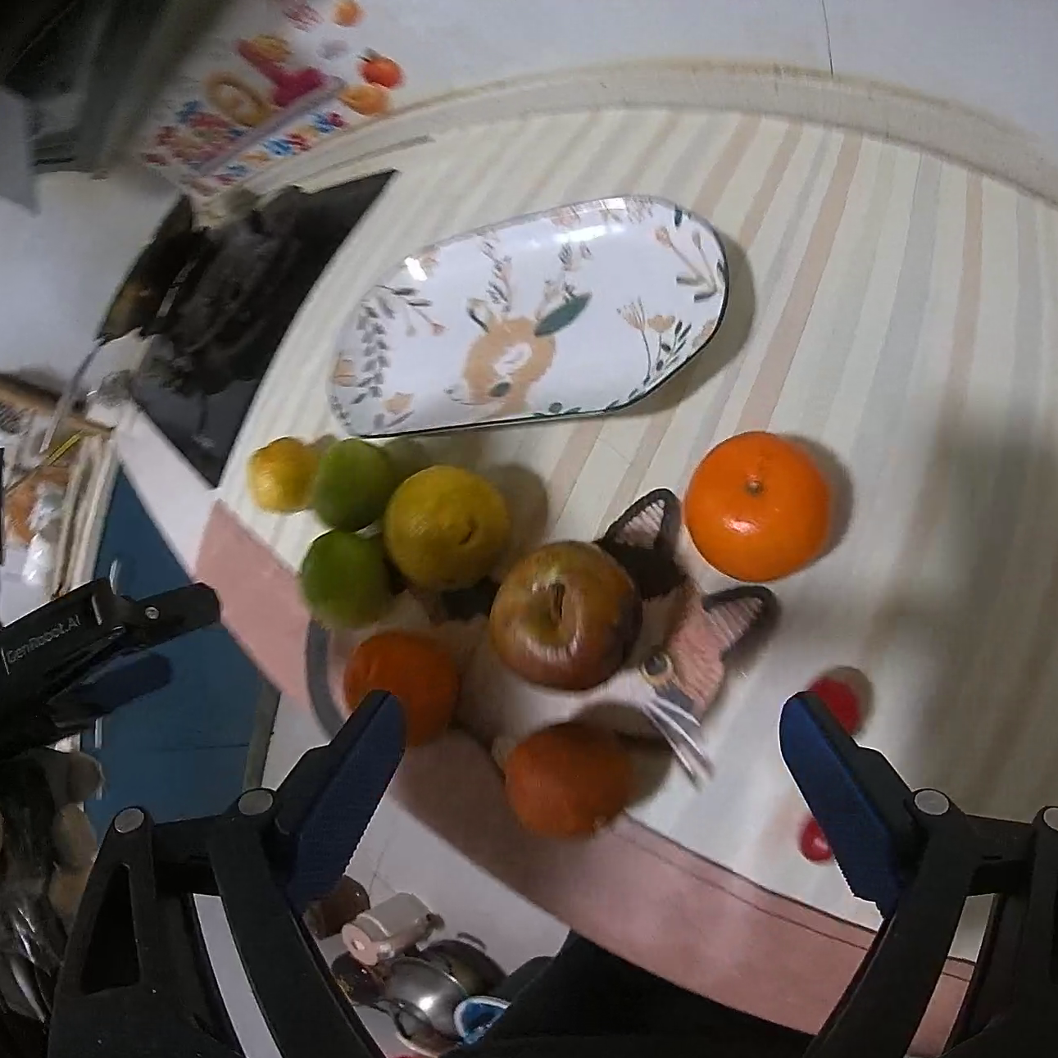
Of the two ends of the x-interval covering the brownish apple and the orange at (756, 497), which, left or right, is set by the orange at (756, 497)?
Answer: right
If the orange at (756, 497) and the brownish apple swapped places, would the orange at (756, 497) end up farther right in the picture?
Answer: no
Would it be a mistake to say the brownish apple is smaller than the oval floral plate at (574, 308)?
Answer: no
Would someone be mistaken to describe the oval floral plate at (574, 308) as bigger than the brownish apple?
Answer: no
